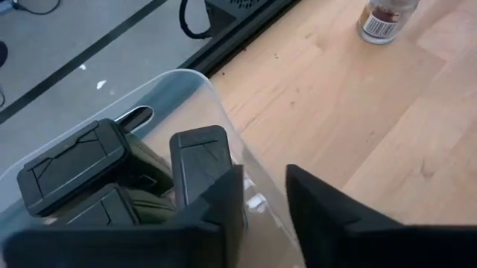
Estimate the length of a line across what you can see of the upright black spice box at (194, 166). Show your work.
Real span ≈ 3.0 cm
Opposite edges: (172, 171), (232, 160)
Span in the image = √((232 - 172)² + (171 - 160)²) = 61 px
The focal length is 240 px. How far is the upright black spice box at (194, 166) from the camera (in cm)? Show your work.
Depth = focal length · real span / span in the image = 240 · 3.0 / 61 = 11.8 cm
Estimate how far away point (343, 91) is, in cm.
22.6
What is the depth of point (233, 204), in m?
0.07
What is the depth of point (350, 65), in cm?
23.4
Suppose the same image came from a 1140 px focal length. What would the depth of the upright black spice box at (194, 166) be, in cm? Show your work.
Depth = focal length · real span / span in the image = 1140 · 3.0 / 61 = 56.1 cm
